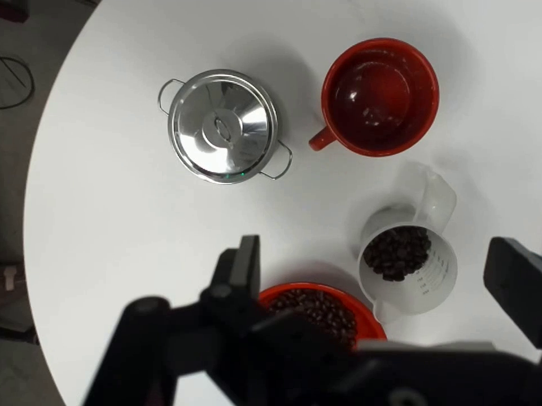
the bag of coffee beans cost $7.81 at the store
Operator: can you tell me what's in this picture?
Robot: a black gripper is over a white table with a silver lidded pot, a red mug, a white measuring cup with dark beans in it, and a red bowl of dark beans.
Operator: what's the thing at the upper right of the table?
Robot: a red mug
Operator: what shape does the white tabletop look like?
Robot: round
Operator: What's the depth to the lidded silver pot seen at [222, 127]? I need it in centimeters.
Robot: 37.3 centimetres
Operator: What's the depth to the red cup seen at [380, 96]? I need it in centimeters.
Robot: 40.8 centimetres
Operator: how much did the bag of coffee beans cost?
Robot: $7.81
